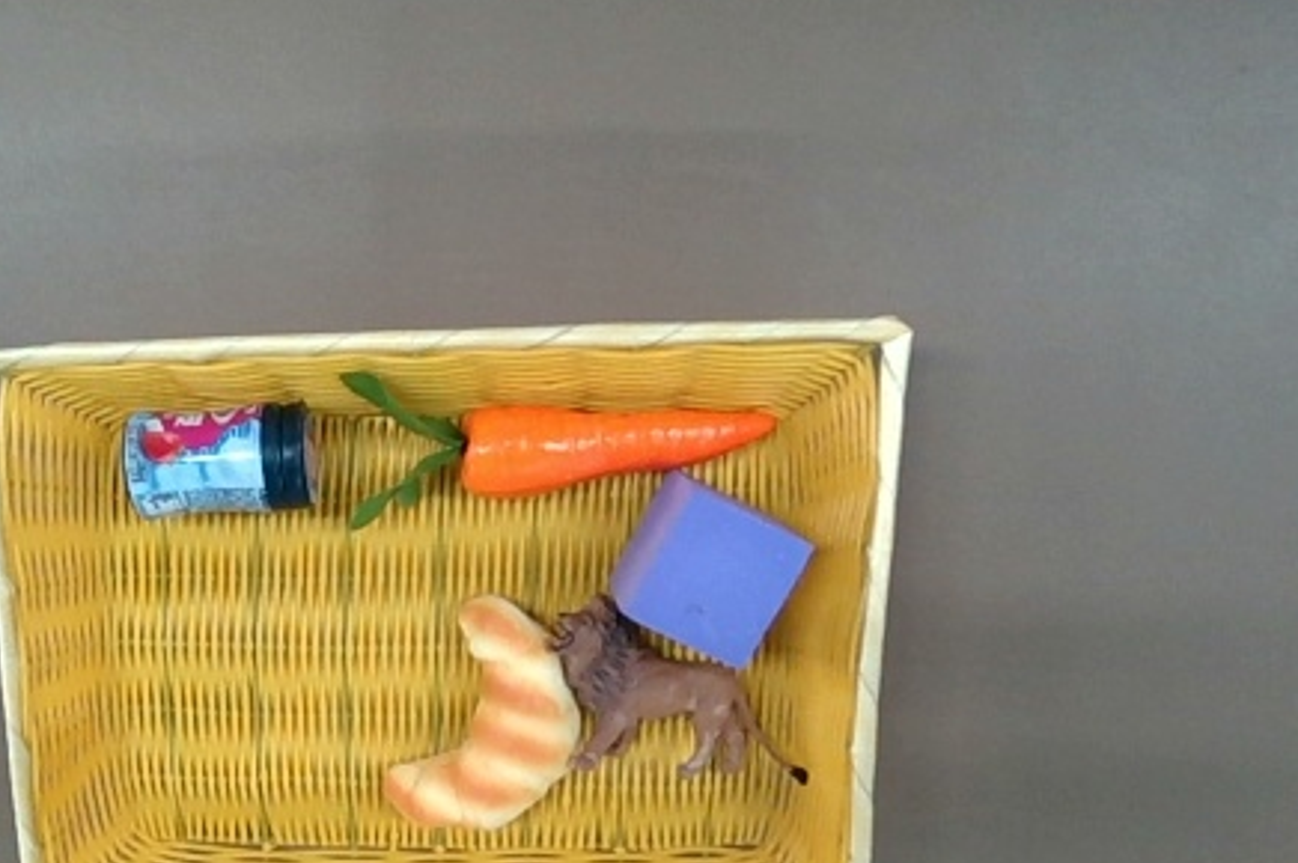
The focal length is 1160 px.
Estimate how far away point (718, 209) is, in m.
0.517
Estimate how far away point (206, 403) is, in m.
0.517
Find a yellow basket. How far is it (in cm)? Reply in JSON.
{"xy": [218, 677], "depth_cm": 56.8}
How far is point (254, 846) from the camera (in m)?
0.585
